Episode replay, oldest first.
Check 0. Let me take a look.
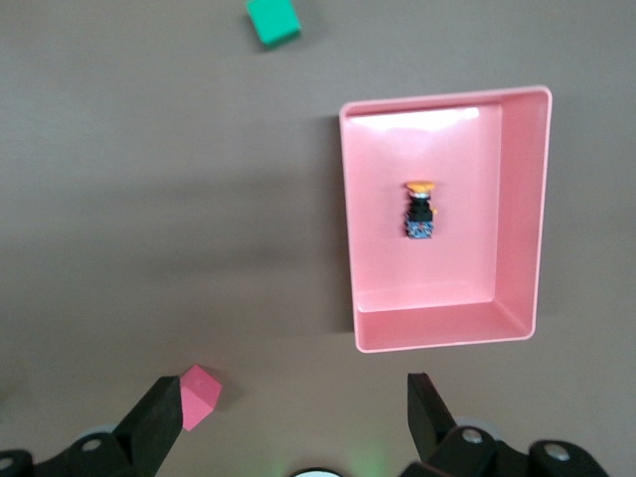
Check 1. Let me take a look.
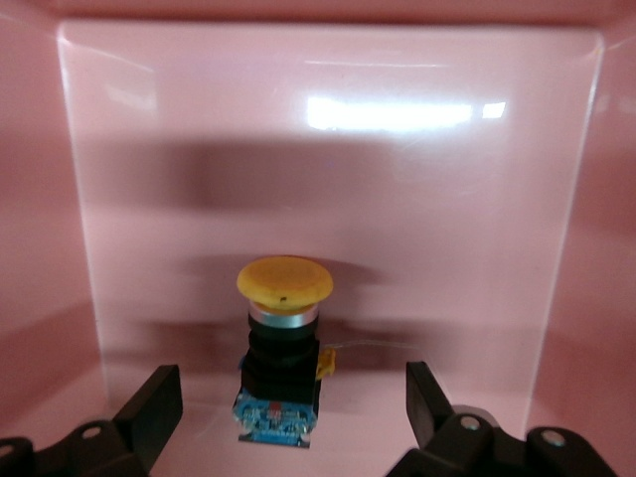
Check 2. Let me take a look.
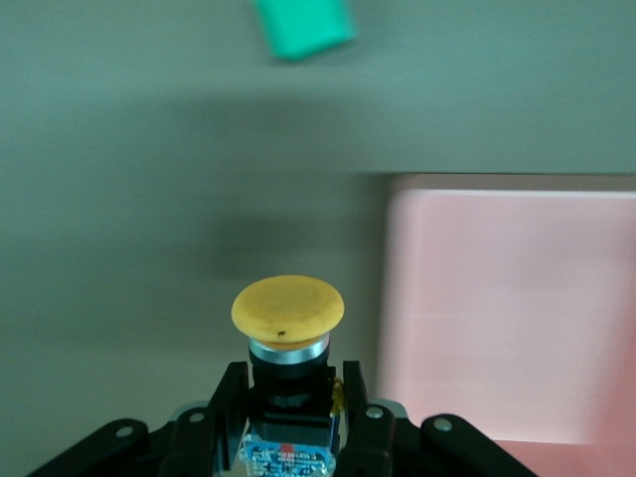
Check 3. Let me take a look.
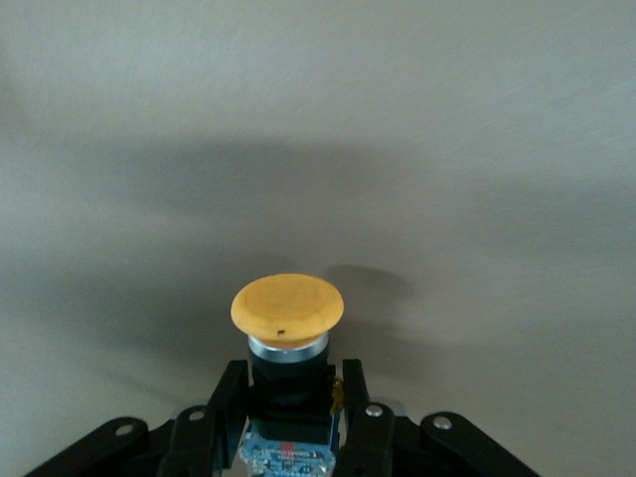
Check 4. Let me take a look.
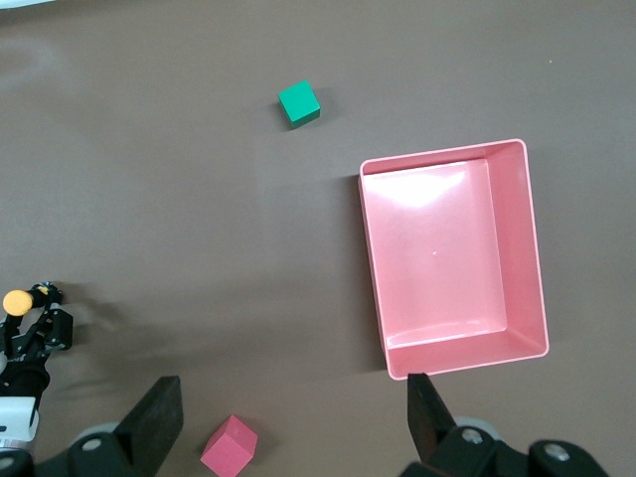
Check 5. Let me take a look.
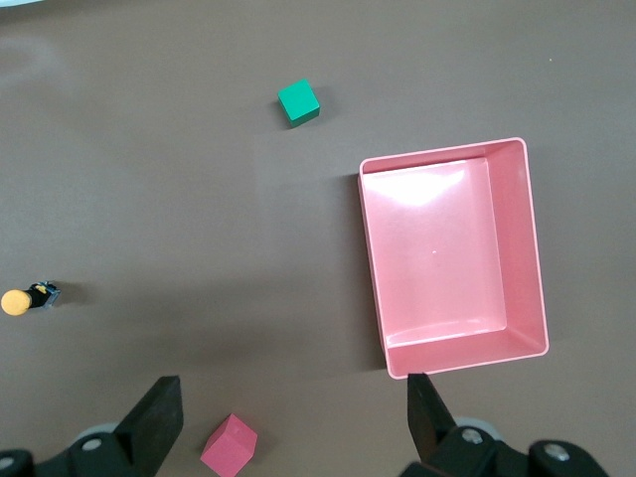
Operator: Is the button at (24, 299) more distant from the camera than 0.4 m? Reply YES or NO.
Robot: YES
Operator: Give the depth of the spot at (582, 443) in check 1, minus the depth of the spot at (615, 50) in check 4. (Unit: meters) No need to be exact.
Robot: -0.54 m
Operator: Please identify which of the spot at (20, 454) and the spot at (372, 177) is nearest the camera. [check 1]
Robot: the spot at (20, 454)
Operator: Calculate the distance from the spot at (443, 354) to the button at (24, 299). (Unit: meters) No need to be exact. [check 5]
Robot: 0.62 m
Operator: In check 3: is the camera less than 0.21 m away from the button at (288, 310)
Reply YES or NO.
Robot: YES
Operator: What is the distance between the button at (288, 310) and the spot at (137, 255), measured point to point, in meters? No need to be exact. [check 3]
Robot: 0.11 m
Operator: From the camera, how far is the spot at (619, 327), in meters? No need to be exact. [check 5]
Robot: 0.66 m
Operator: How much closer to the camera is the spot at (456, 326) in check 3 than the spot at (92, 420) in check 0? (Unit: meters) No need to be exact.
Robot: 0.50 m
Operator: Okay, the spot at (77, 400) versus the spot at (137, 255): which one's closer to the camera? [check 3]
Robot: the spot at (137, 255)
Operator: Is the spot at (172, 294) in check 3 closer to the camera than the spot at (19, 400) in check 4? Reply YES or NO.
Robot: YES
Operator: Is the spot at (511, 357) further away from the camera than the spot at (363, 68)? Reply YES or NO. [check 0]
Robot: YES
